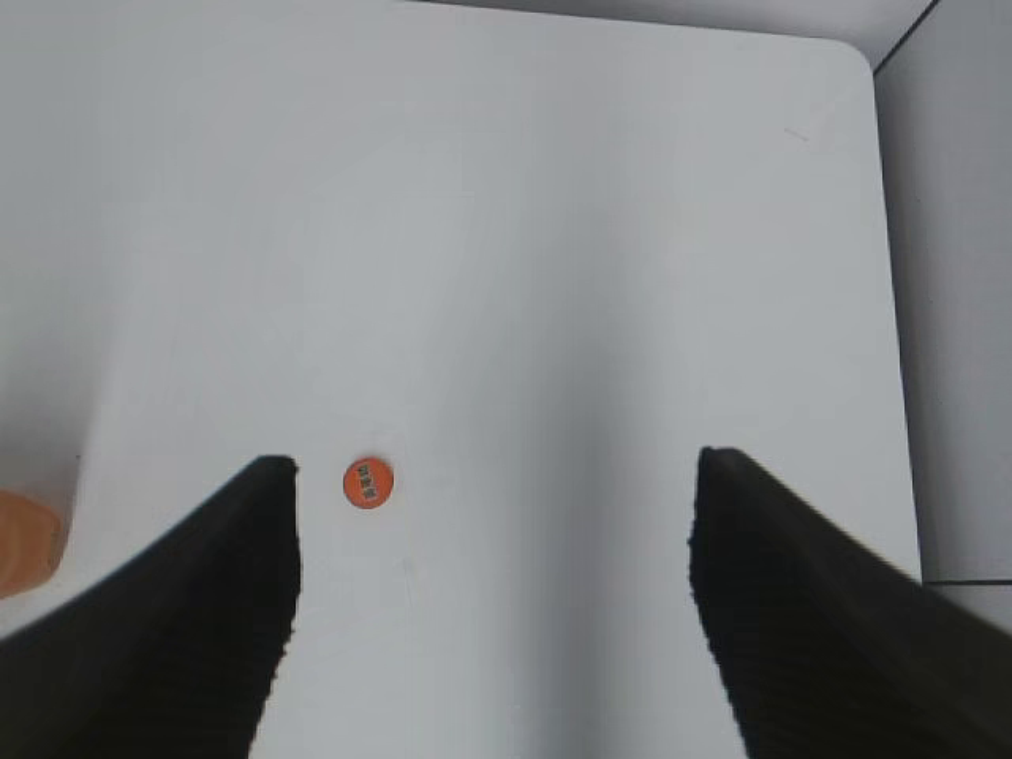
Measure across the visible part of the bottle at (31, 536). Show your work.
True span ~ 5.1 cm
Edges: (31, 498), (31, 589)
Span in the image = 589 - 498 = 91 px
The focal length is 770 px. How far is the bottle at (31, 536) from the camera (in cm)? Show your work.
Depth = focal length * true span / span in the image = 770 * 5.1 / 91 = 43.2 cm
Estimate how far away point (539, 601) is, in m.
0.466
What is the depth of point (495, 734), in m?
0.449
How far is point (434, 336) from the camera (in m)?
0.501
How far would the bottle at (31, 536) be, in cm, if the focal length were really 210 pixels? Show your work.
Depth = focal length * true span / span in the image = 210 * 5.1 / 91 = 11.8 cm
